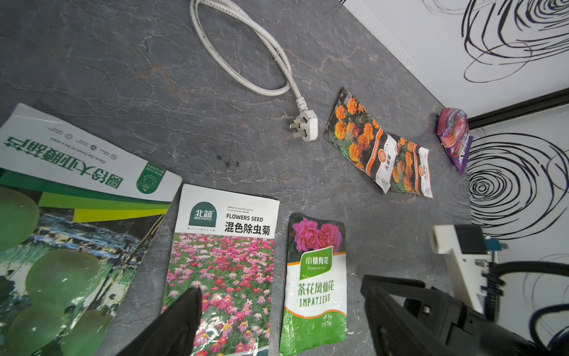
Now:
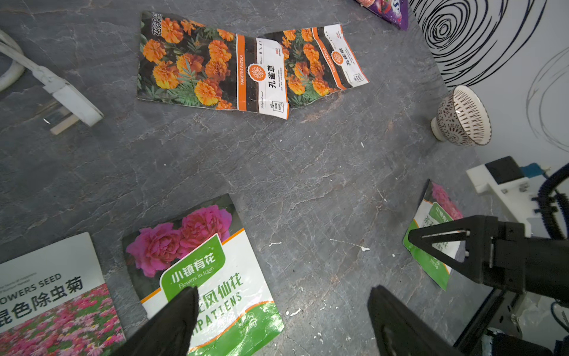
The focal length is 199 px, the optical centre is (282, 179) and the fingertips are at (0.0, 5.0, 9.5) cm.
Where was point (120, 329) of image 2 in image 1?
[272, 274]
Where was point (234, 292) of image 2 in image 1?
[328, 293]
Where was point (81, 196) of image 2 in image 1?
[282, 177]
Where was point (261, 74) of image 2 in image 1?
[384, 158]
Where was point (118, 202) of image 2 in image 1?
[295, 192]
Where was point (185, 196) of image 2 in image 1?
[324, 210]
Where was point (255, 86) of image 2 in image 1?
[378, 163]
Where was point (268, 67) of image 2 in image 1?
[388, 155]
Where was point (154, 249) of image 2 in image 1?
[305, 235]
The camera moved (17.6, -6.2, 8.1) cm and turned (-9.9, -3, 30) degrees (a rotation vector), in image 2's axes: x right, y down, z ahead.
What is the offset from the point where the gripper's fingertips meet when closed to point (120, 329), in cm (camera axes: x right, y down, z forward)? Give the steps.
Match in image 1: (272, 274)
Lens distortion: small
With the camera's turn undone = (272, 274) rotated by (9.9, 3, -30) degrees = (320, 227)
Shift in x = 320 - 120 = 200 px
Pixels from centre = 320 - 282 = 38 px
Depth = (focal length * move right - pixels from centre * move ahead) / shift = (199 * 17.6 - 38 * 8.1) / 200 = (3502.4 - 307.8) / 200 = 3194.6 / 200 = 16.0 cm
Right of the camera ≈ -13.1 cm
Down from the camera ≈ 11.3 cm
From the fingertips = (right, down, depth) - fingertips = (-13.1, 11.3, 16.0) - (0.0, 5.0, 9.5) = (-13.1, 6.3, 6.5) cm
Between the fingers? no
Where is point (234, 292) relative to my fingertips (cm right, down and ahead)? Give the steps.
Match in image 1: (328, 293)
Lens distortion: small
With the camera's turn undone = (328, 293) rotated by (9.9, 3, -30) degrees = (376, 216)
Shift in x = 376 - 234 = 142 px
Pixels from centre = 376 - 282 = 94 px
Depth = (focal length * move right - pixels from centre * move ahead) / shift = (199 * 17.6 - 94 * 8.1) / 142 = (3502.4 - 761.4) / 142 = 2741 / 142 = 19.3 cm
Right of the camera ≈ -4.6 cm
Down from the camera ≈ 10.2 cm
From the fingertips = (right, down, depth) - fingertips = (-4.6, 10.2, 19.3) - (0.0, 5.0, 9.5) = (-4.6, 5.2, 9.8) cm
Between the fingers? no
